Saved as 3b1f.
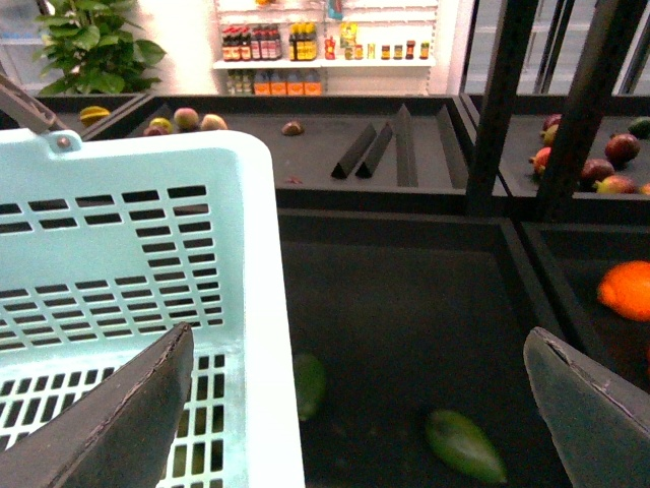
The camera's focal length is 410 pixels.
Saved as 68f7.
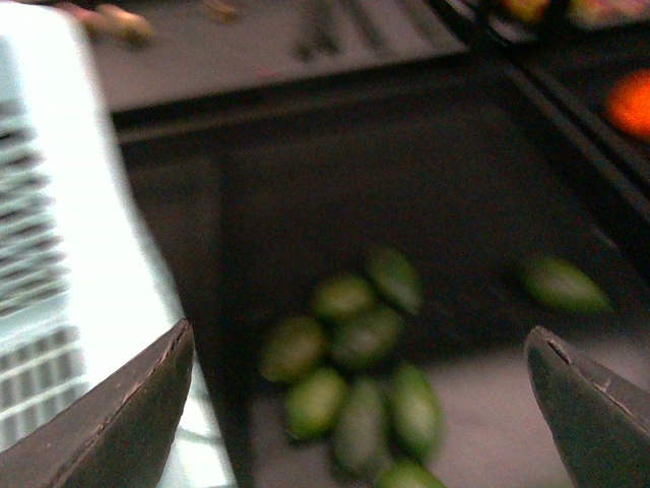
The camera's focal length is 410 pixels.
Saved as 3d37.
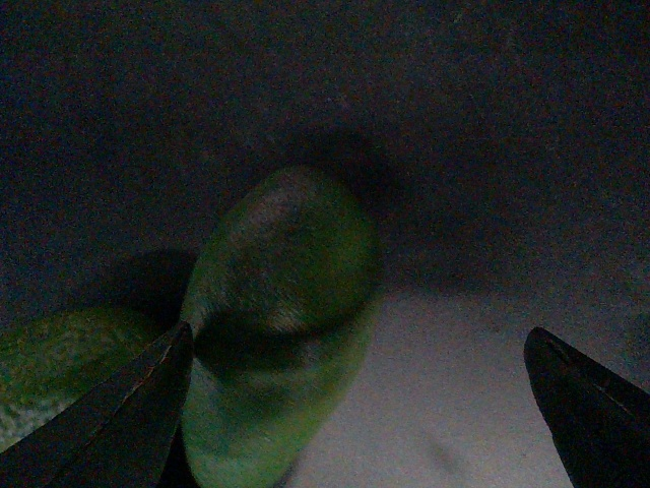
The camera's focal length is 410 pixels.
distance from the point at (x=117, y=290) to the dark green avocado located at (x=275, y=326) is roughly 9.6 centimetres
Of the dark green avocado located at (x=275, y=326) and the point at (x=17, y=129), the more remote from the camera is the point at (x=17, y=129).
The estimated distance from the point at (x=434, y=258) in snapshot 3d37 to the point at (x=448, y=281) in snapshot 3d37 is 1.0 centimetres.
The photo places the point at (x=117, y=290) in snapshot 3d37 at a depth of 16.2 centimetres.
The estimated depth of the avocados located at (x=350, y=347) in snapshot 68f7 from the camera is 47.8 centimetres.
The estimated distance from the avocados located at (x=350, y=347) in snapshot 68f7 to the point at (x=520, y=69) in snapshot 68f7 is 68.3 centimetres.
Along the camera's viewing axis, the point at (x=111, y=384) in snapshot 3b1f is 7.6 centimetres out.
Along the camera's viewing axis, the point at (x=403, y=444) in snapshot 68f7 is 41.9 centimetres out.
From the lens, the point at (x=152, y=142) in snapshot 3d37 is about 16.2 centimetres away.
